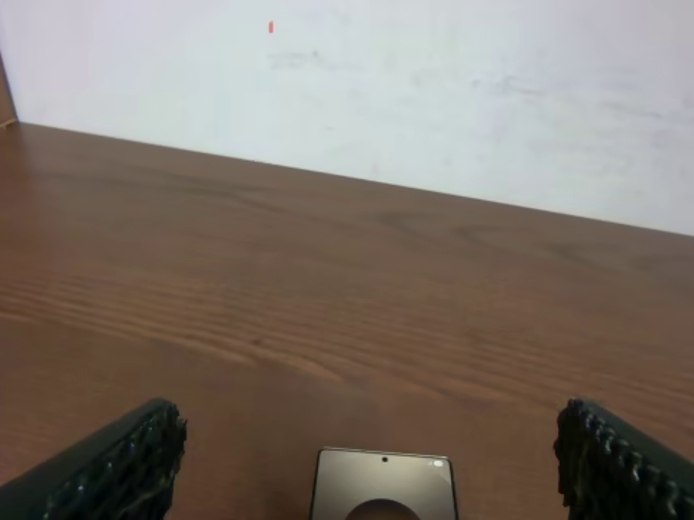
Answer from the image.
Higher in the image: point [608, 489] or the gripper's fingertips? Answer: the gripper's fingertips
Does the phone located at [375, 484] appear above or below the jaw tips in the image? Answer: below
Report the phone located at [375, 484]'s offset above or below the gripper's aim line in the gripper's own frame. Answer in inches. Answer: down 5.6 in
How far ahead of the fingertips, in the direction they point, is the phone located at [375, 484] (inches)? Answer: about 3.9 in
